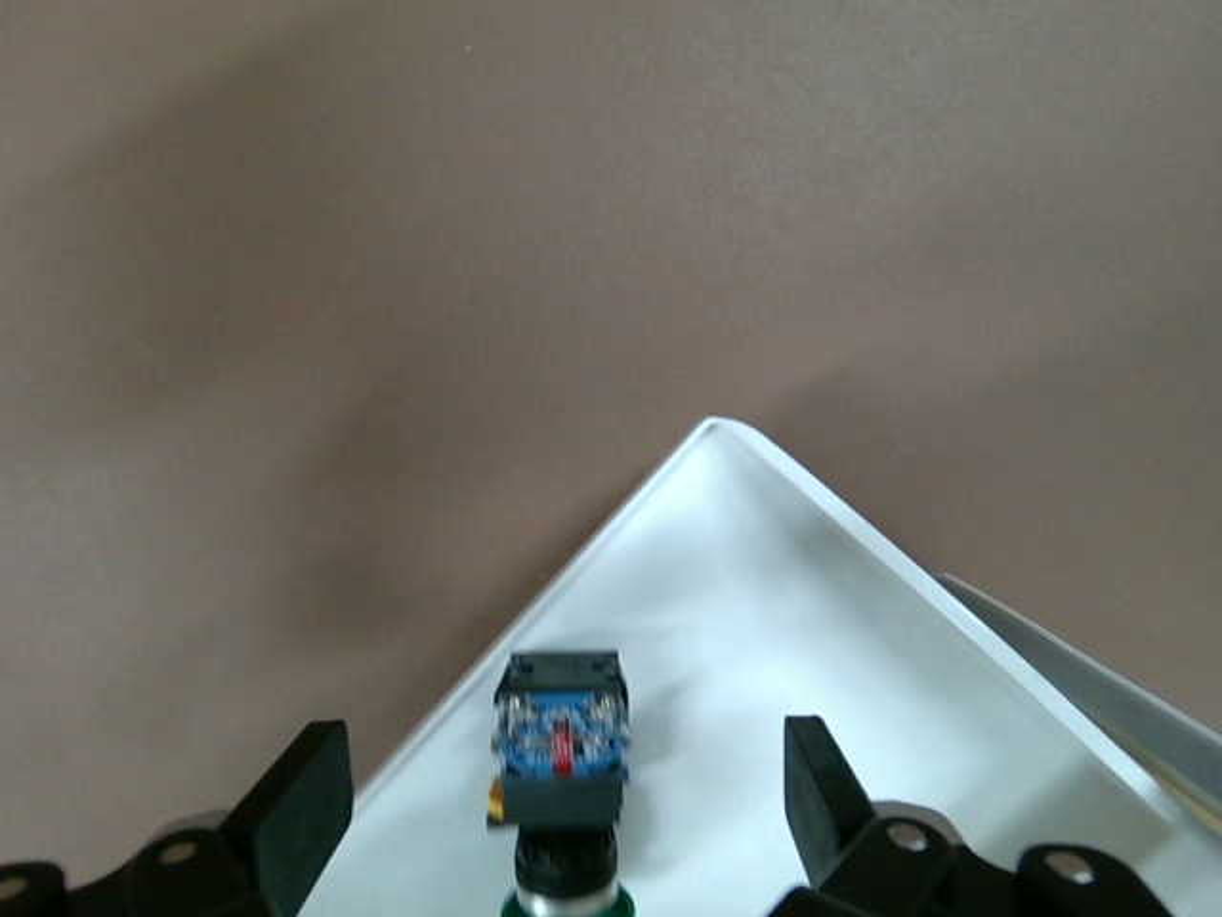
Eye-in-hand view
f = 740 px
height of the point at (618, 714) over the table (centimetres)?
Its height is 10.4 centimetres.
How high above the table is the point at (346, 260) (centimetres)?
It's 0.0 centimetres up.
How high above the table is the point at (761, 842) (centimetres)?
It's 7.6 centimetres up.
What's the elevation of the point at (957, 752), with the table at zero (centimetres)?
It's 8.1 centimetres up.
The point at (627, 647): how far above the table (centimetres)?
It's 7.5 centimetres up.
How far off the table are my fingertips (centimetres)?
I'd estimate 13.6 centimetres.
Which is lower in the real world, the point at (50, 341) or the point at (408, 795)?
It's the point at (50, 341).
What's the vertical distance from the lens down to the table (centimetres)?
It's 28.9 centimetres up.
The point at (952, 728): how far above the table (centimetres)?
Its height is 7.9 centimetres.
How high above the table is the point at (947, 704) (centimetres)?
Its height is 7.8 centimetres.
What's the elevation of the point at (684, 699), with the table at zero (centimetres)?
It's 7.5 centimetres up.
